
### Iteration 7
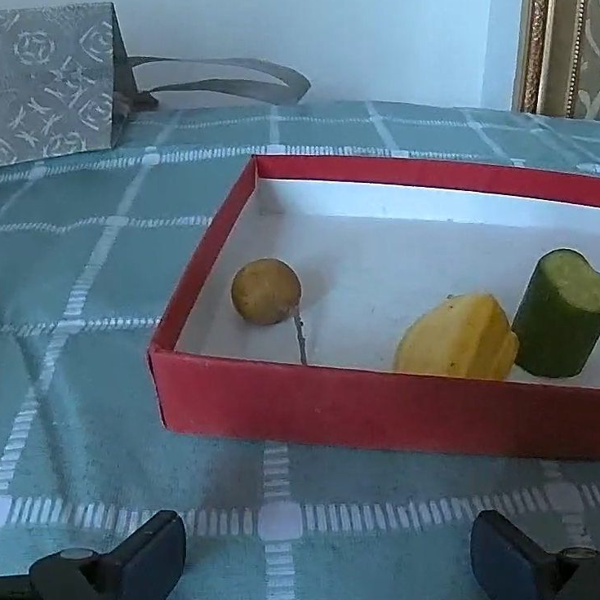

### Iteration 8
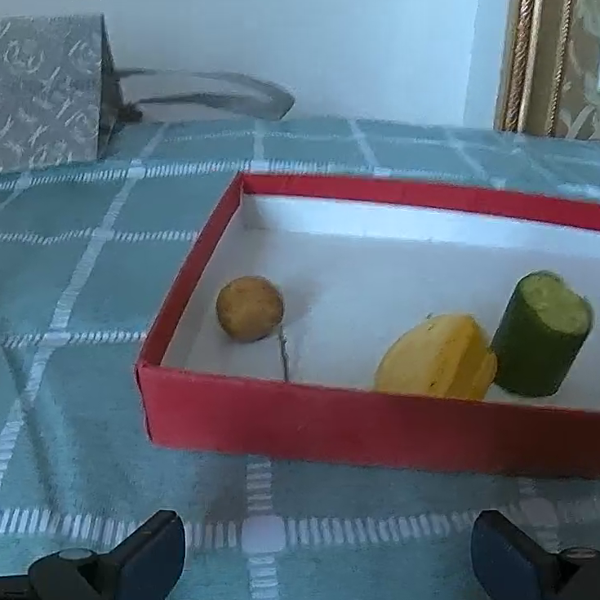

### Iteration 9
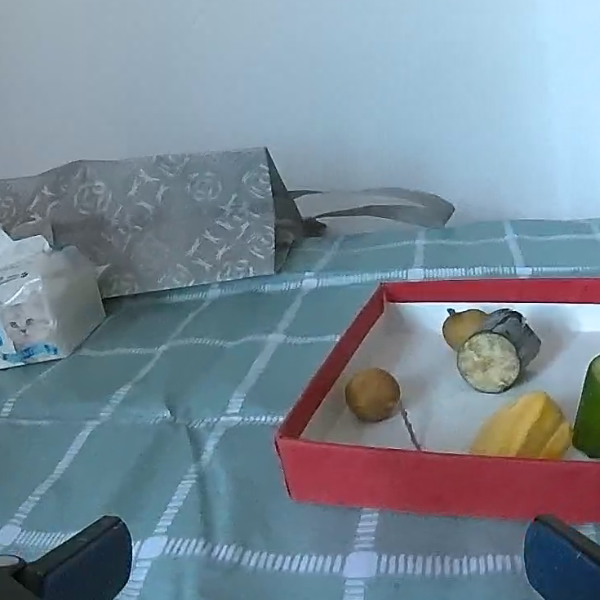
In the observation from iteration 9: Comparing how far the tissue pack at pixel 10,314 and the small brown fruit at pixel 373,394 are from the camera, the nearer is the small brown fruit.
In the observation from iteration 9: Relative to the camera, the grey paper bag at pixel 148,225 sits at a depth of 53.4 cm.
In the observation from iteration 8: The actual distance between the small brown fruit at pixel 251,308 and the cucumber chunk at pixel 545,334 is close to 11.3 cm.
